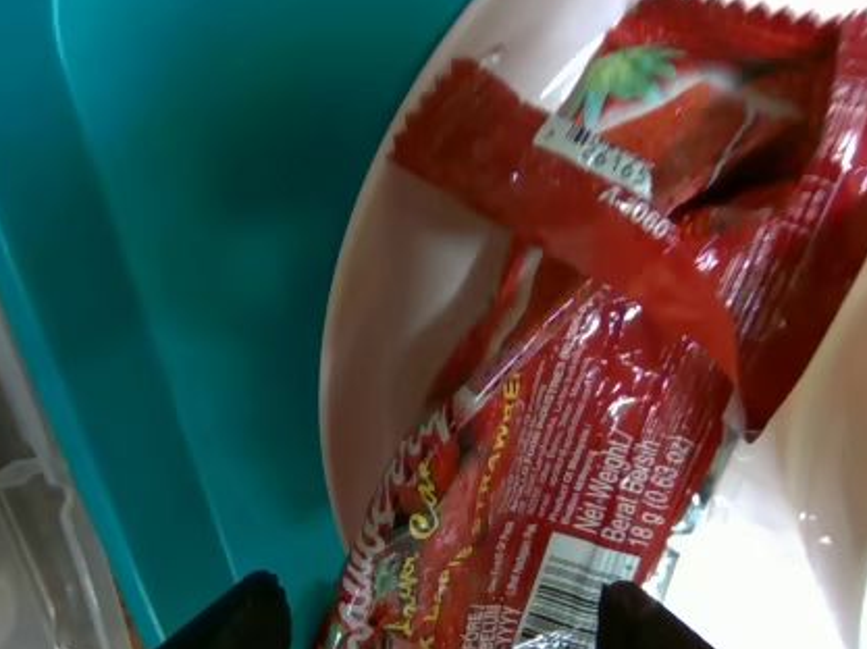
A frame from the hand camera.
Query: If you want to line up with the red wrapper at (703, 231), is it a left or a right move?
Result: right
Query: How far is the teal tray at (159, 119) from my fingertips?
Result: 8.9cm
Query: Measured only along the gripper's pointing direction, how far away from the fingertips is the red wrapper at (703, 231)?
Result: 1.3cm
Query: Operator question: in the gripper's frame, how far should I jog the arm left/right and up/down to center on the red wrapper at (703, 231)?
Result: right 3.4cm; up 5.0cm
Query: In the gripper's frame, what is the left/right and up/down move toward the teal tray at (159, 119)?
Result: left 4.6cm; up 6.0cm
